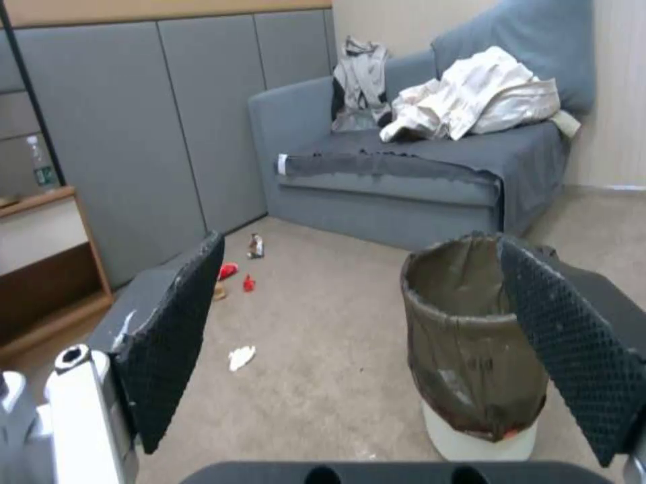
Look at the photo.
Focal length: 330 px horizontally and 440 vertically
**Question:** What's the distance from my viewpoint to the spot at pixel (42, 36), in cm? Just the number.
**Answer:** 136.9

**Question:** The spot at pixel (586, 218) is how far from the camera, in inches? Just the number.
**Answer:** 48.5

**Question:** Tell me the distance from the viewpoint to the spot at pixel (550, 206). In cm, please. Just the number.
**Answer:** 138.0

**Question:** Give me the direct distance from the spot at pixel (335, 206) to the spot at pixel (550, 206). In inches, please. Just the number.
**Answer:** 35.8

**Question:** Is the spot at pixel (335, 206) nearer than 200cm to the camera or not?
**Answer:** yes

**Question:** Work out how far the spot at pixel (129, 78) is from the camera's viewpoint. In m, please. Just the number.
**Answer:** 1.586

